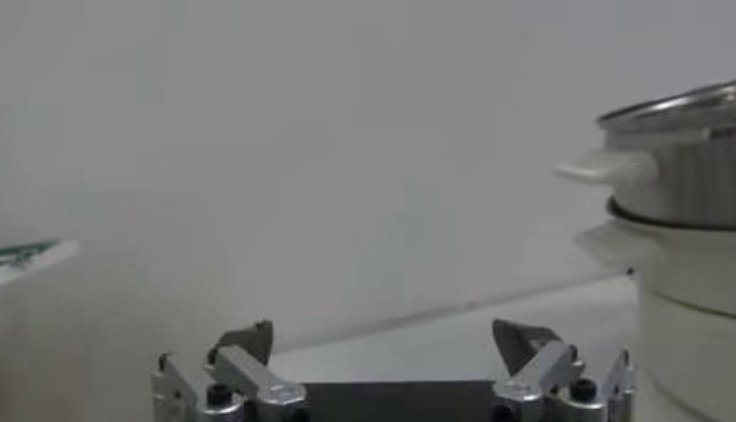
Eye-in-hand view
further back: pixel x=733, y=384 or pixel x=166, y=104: pixel x=166, y=104
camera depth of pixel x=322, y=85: 69.5 cm
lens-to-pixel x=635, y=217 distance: 40.0 cm
